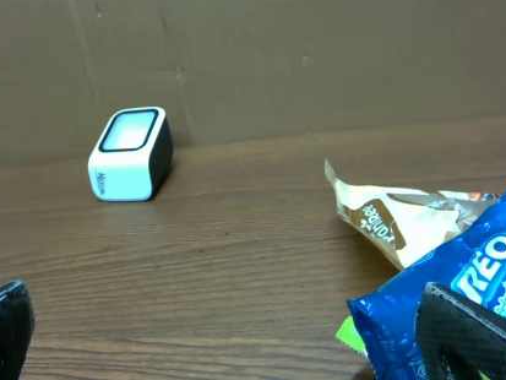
The camera sees the Oreo pack at pixel (496, 270) at a depth of 21.8cm.
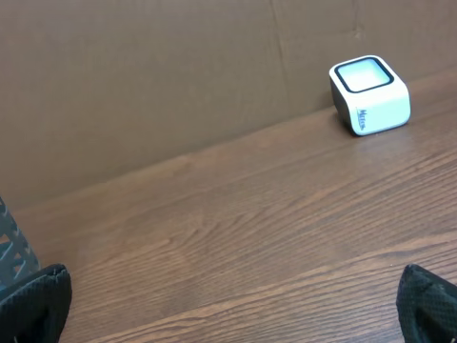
The camera sees the white box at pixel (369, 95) at a depth of 46.1cm.
